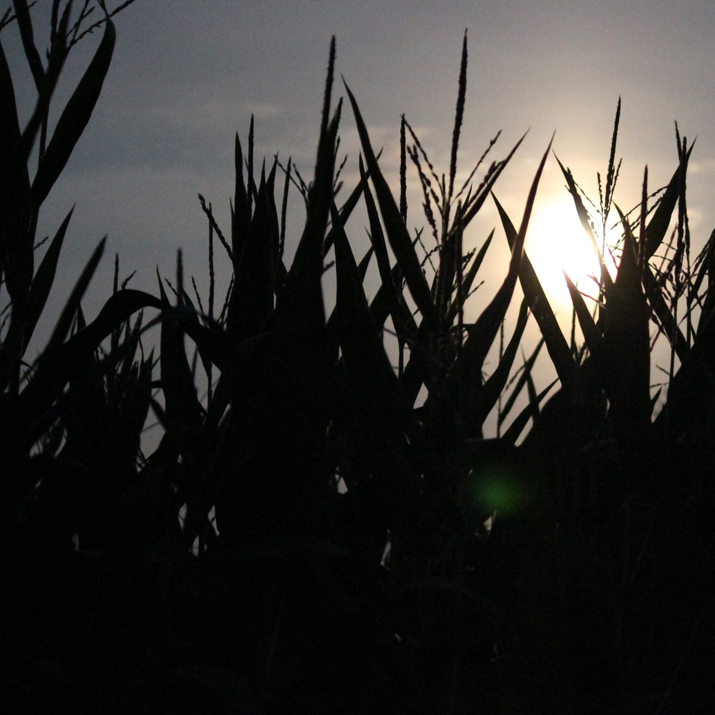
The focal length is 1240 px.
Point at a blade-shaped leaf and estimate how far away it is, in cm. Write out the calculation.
Position in the image: (394, 222)
Edge pixels: (345, 83), (427, 316)
Size in pixels = √((427 − 345)² + (316 − 83)²) = 247 px
Physical size ≈ 39.6 cm
Depth = focal length × physical size / size in pixels = 1240 × 39.6 / 247 = 198.8 cm
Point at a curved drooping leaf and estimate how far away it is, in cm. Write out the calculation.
Position in the image: (501, 296)
Edge pixels: (467, 375), (550, 146)
Size in pixels = √((550 − 467)² + (375 − 146)²) = 244 px
Physical size ≈ 37.5 cm
Depth = focal length × physical size / size in pixels = 1240 × 37.5 / 244 = 190.6 cm
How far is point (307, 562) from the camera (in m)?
1.734
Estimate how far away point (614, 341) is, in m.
1.921
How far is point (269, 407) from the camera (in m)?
1.741
